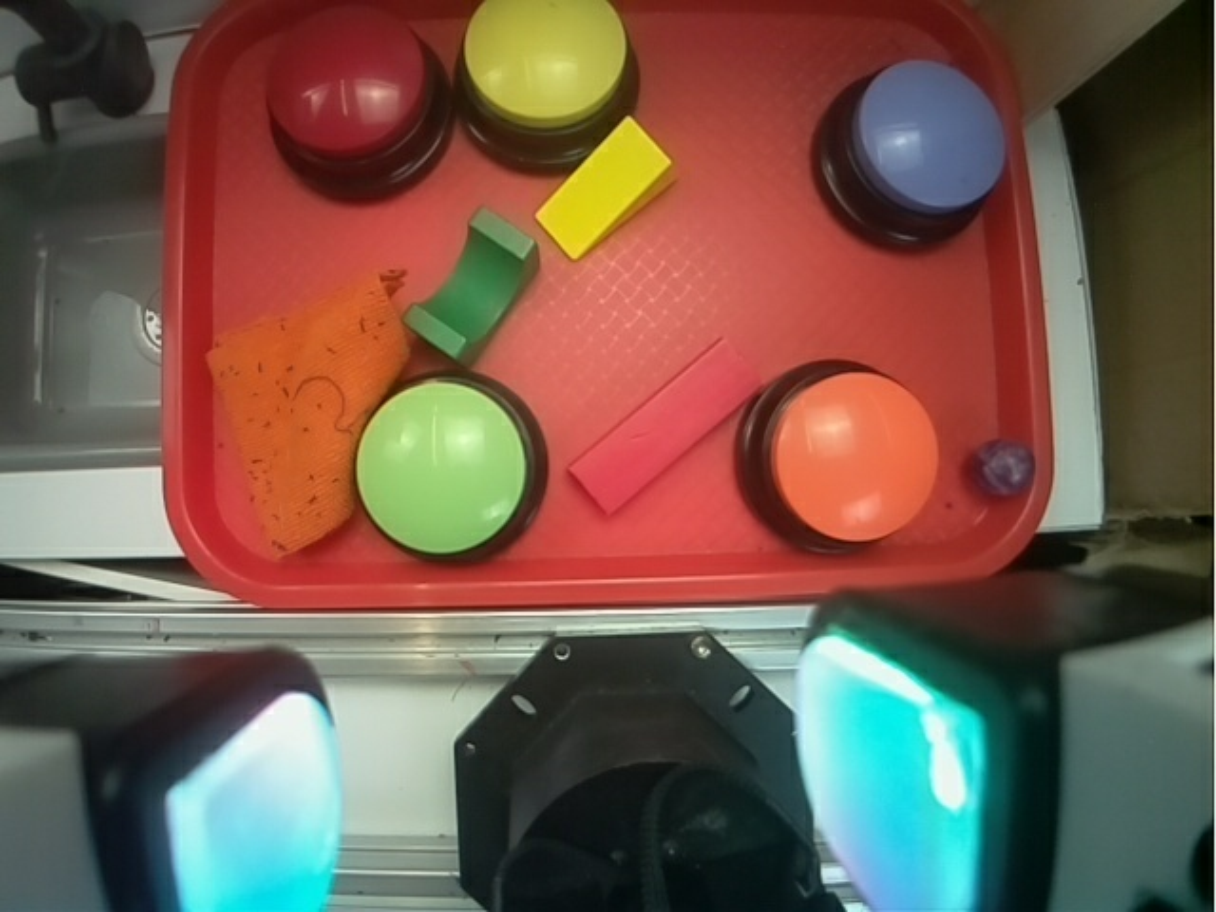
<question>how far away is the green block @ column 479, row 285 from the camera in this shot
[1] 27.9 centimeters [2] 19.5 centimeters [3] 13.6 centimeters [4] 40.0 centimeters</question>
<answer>[1] 27.9 centimeters</answer>
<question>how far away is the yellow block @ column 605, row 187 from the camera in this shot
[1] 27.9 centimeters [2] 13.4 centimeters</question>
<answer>[1] 27.9 centimeters</answer>
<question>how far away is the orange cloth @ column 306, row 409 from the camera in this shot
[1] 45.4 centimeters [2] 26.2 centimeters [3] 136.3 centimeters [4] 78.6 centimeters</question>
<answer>[2] 26.2 centimeters</answer>
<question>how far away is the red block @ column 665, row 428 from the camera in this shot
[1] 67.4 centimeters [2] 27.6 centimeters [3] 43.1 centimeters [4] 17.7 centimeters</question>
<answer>[2] 27.6 centimeters</answer>
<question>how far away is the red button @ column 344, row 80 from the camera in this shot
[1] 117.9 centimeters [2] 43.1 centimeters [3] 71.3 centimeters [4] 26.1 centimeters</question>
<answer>[4] 26.1 centimeters</answer>
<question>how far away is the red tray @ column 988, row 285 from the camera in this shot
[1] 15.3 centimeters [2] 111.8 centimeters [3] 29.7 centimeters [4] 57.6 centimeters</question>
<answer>[3] 29.7 centimeters</answer>
